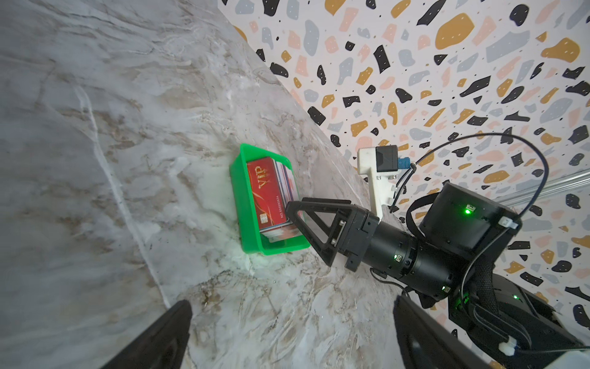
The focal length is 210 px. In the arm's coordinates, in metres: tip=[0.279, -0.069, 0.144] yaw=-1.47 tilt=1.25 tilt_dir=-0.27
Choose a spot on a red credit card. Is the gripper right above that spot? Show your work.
Red credit card: at (271, 216)
Going straight down, the gripper lands at: (171, 327)
Gap right in the picture ~ 0.067 m
Gap up in the picture ~ 0.110 m
Picture right, in the arm's axes = (cos(yaw), sin(yaw)) = (cos(-1.47), sin(-1.47)) = (0.101, -0.995)
Picture up, in the arm's axes = (-sin(yaw), cos(yaw)) = (0.995, 0.101)
Move = gap right * picture right + gap up * picture up = 0.067 * (0.101, -0.995) + 0.110 * (0.995, 0.101) = (0.116, -0.056) m
Goal = tip + move = (0.279, -0.069) + (0.116, -0.056) = (0.395, -0.125) m
Length of the move = sqrt(0.116**2 + (-0.056)**2) = 0.129 m
Lined up (within 0.02 m)? 0.129 >= 0.02, so no
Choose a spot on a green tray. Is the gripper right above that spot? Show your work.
Green tray: at (255, 242)
Going straight down, the gripper lands at: (171, 327)
Gap right in the picture ~ 0.057 m
Gap up in the picture ~ 0.079 m
Picture right, in the arm's axes = (cos(yaw), sin(yaw)) = (cos(-1.47), sin(-1.47)) = (0.101, -0.995)
Picture up, in the arm's axes = (-sin(yaw), cos(yaw)) = (0.995, 0.101)
Move = gap right * picture right + gap up * picture up = 0.057 * (0.101, -0.995) + 0.079 * (0.995, 0.101) = (0.084, -0.049) m
Goal = tip + move = (0.279, -0.069) + (0.084, -0.049) = (0.363, -0.118) m
Length of the move = sqrt(0.084**2 + (-0.049)**2) = 0.097 m
Lined up (within 0.02 m)? 0.097 >= 0.02, so no
